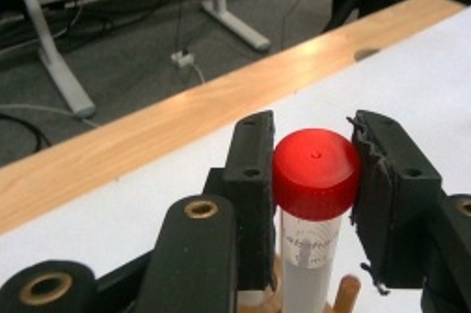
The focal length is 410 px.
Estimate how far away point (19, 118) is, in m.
1.35
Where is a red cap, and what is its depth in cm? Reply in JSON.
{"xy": [315, 155], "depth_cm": 9.0}
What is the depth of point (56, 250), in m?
0.28
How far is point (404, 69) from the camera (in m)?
0.47
